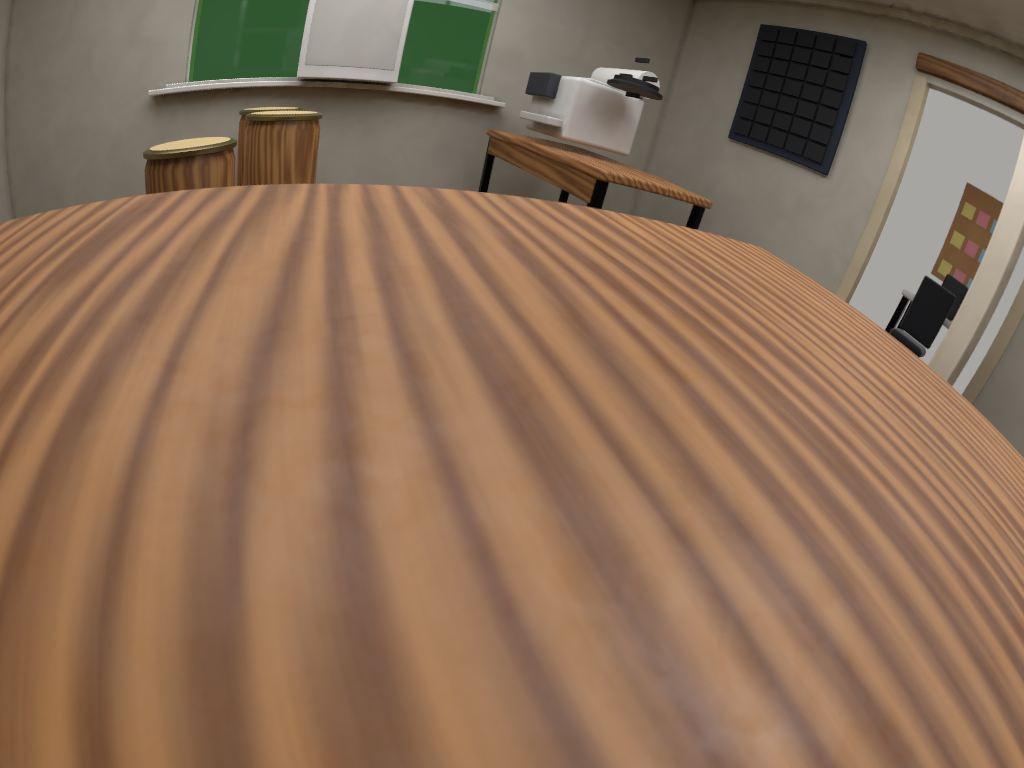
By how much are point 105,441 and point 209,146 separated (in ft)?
5.420

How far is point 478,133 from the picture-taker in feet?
10.412

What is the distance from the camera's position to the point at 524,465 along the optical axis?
19.8cm

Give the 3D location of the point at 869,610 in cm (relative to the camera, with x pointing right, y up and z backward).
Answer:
(18.6, -11.8, -15.3)

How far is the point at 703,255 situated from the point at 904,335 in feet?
9.137

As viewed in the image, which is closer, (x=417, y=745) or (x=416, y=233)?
(x=417, y=745)

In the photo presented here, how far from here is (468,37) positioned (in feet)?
9.206

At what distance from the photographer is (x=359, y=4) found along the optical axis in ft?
6.483

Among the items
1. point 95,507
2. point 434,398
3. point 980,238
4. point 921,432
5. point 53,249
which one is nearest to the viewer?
point 95,507

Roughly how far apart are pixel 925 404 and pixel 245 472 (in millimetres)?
749

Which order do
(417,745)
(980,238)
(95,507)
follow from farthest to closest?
(980,238), (95,507), (417,745)

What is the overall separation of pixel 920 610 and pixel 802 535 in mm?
104

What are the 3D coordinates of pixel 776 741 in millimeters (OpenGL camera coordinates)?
(97, -131, -101)

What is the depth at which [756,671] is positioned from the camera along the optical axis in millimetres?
127

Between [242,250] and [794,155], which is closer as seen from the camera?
[242,250]

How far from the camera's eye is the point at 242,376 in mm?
201

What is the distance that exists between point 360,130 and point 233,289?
3271 millimetres

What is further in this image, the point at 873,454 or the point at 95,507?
the point at 873,454

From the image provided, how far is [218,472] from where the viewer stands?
15.1 cm

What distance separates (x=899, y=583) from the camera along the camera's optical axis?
16.8 cm

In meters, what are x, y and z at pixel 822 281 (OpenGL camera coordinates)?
(2.191, 0.723, -2.498)

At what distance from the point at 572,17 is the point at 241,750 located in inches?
164.14

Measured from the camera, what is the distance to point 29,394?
138mm
